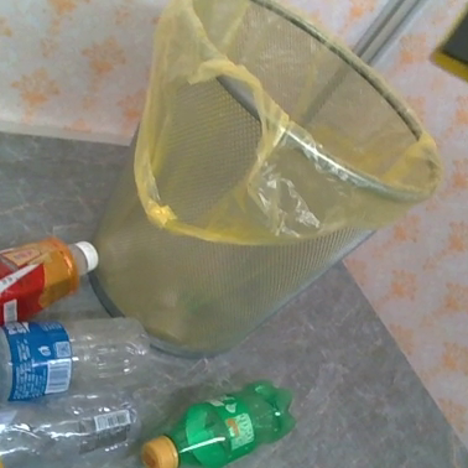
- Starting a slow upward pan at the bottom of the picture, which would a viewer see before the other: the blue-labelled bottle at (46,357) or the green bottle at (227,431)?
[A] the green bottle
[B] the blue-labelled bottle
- A
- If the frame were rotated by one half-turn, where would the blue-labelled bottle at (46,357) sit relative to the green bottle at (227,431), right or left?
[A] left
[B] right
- B
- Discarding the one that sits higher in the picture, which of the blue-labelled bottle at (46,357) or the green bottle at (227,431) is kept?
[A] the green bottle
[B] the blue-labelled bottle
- A
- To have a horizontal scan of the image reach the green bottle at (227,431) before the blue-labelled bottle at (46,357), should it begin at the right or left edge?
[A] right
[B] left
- A
